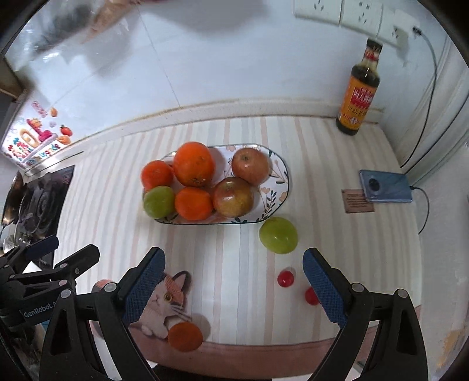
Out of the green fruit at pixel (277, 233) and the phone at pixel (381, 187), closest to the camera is the green fruit.
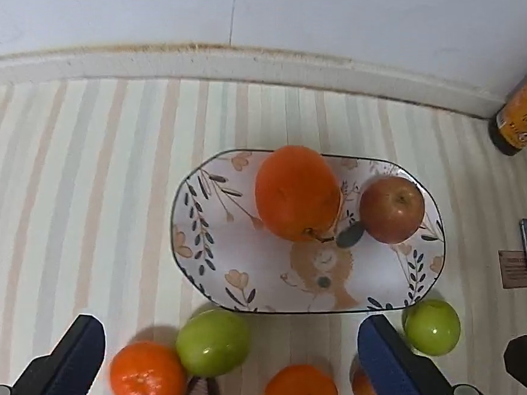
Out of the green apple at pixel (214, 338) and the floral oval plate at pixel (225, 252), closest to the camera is the green apple.
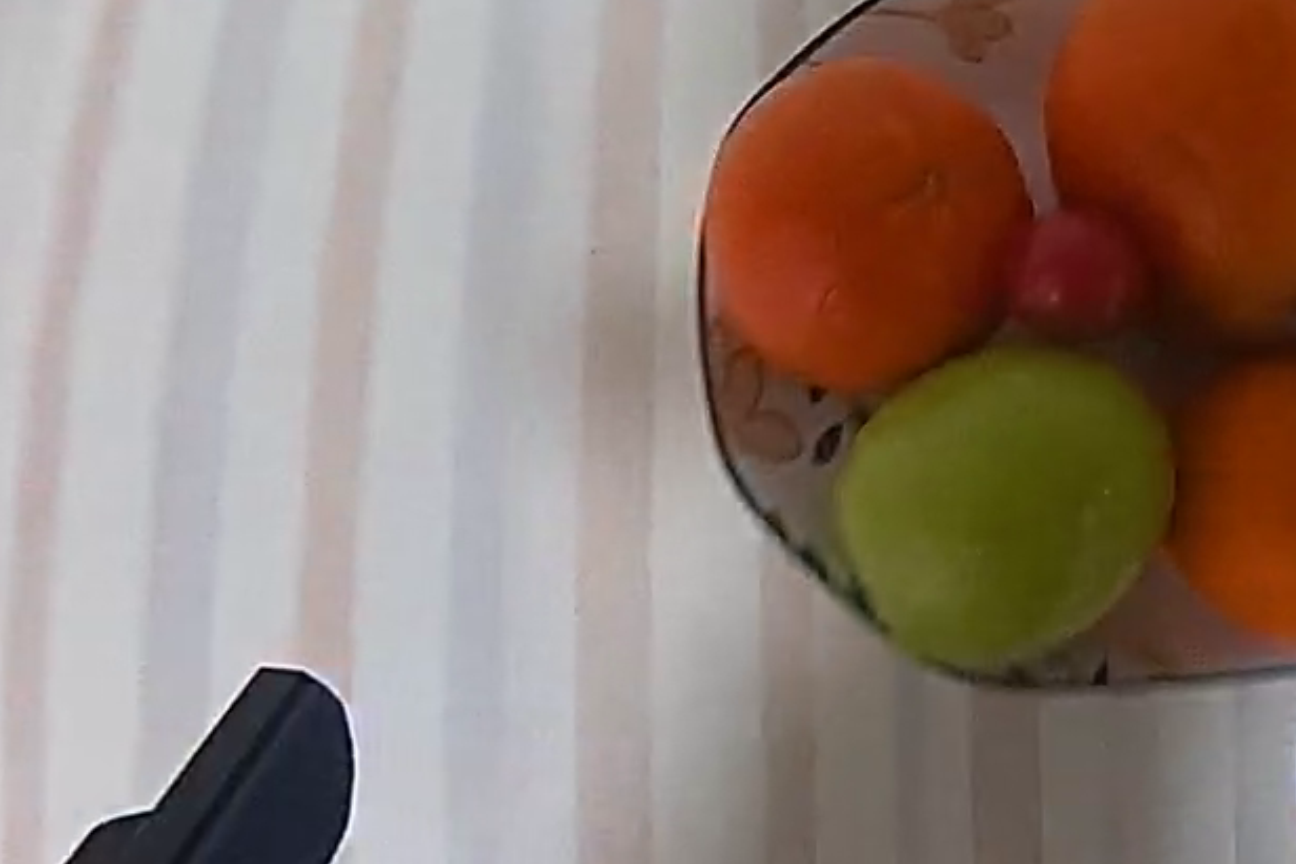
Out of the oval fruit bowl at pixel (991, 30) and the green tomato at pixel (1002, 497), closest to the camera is the green tomato.
